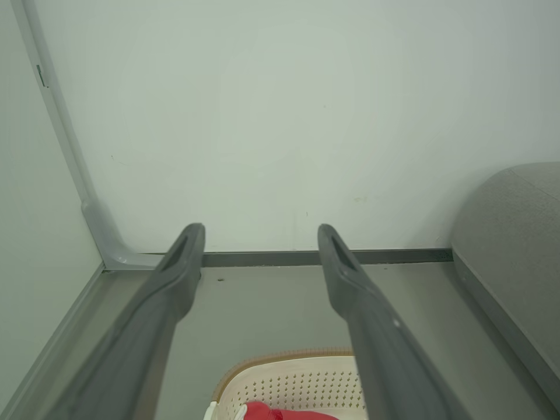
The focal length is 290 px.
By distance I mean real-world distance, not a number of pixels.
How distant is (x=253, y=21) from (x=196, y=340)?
0.636 m

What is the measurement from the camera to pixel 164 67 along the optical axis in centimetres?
52.2

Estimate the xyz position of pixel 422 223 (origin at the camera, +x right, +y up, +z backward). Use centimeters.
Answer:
(36.8, -3.5, -75.4)

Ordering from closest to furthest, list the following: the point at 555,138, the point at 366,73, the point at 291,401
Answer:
the point at 291,401 → the point at 366,73 → the point at 555,138

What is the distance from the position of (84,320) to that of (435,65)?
909 millimetres

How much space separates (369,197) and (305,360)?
16.55 inches

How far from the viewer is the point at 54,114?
1.690 feet

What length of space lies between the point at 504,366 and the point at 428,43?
65.6 centimetres

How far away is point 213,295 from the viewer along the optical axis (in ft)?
2.287

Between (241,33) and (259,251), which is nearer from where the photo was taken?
(241,33)

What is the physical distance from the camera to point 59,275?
0.521 m

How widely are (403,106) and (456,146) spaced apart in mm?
165

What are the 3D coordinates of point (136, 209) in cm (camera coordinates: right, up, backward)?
(-35.4, 0.2, -67.2)

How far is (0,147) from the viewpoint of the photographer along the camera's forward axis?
39.6cm

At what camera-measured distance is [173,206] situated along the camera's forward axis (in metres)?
0.675

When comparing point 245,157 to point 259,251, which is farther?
point 259,251

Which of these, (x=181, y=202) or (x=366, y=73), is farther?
(x=181, y=202)

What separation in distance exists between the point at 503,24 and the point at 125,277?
0.986 m

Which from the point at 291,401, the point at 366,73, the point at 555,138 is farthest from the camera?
the point at 555,138

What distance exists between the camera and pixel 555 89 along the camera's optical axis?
0.593 m

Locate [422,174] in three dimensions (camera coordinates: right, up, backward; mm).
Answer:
(330, 81, -681)

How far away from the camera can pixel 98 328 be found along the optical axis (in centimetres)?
58.6

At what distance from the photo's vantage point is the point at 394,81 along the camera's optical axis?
0.569 m
